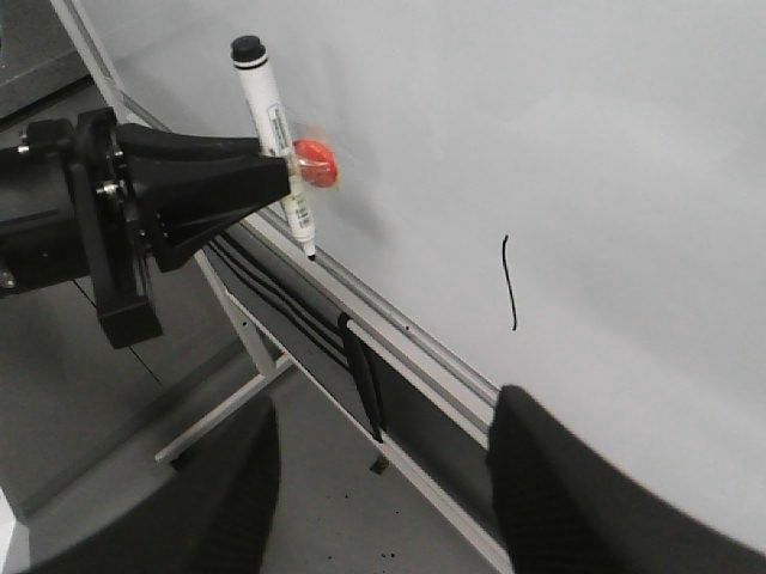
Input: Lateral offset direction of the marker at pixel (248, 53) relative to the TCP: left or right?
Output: left
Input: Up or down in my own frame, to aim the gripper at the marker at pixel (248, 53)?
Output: up
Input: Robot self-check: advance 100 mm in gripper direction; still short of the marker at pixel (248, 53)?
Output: yes
